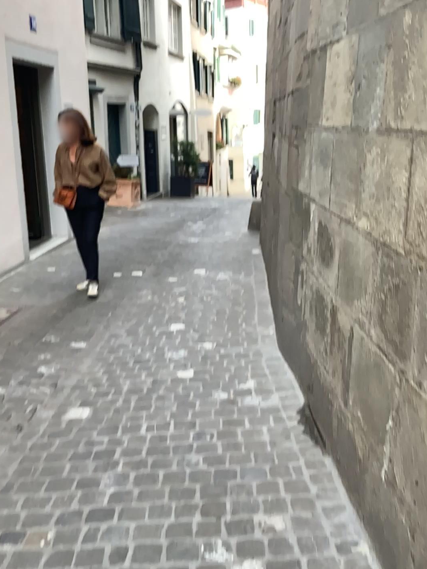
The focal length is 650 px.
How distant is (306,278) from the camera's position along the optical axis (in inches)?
134

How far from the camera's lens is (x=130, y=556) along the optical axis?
217 centimetres

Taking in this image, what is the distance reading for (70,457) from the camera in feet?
9.35

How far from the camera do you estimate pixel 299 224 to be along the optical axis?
368 centimetres

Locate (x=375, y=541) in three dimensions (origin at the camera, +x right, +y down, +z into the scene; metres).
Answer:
(0.53, 0.85, 2.13)

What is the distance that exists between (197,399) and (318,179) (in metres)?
1.28

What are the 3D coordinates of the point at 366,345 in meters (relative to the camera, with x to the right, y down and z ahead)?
(0.54, 0.21, 2.26)

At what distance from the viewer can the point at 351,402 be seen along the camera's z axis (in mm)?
2457

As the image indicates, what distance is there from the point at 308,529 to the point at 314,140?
180 cm

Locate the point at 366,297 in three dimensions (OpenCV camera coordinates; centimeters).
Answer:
(54, 4, 225)

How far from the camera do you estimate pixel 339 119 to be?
2.62 meters

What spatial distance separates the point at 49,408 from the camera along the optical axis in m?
3.33

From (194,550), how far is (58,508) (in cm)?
60

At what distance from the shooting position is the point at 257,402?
3289 mm

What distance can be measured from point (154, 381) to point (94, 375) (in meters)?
0.39

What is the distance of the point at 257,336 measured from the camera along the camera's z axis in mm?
4388
